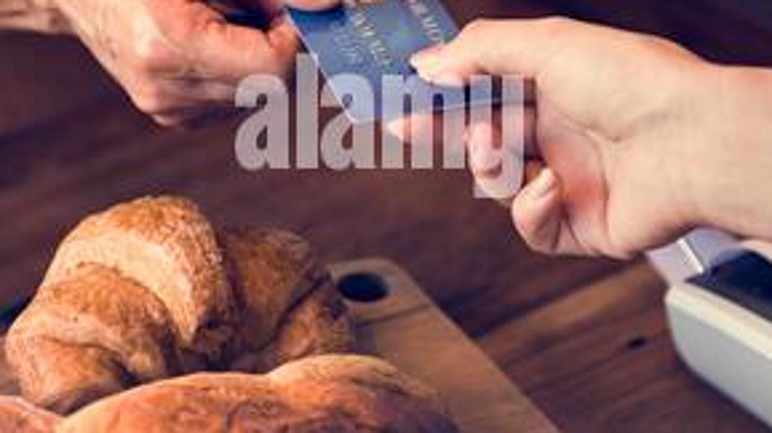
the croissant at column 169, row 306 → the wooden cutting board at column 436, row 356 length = 14.4 cm
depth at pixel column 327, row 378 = 88.0 cm
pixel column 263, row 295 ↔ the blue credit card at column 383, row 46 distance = 11.1 cm
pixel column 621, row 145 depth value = 98.7 cm
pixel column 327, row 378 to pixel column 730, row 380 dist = 20.4 cm
